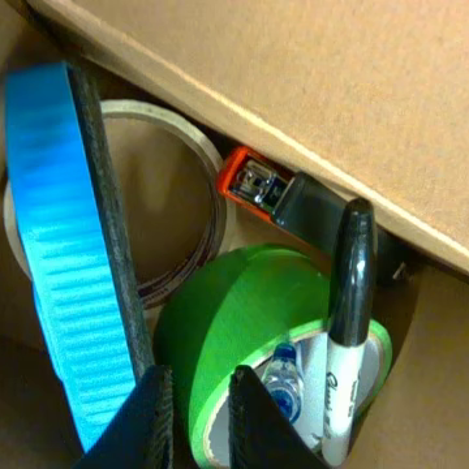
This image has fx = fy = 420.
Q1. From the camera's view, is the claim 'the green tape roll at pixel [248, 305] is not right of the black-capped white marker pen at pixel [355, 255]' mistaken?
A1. no

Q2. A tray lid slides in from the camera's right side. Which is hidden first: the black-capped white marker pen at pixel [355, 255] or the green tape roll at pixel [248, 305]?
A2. the black-capped white marker pen

